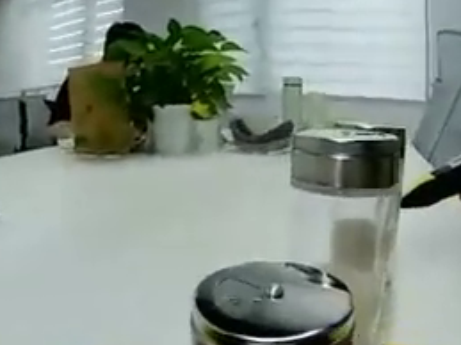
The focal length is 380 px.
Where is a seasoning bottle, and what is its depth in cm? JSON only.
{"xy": [344, 169], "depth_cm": 16.1}
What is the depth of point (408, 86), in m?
2.210
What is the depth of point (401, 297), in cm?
25.3
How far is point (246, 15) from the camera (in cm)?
243.4
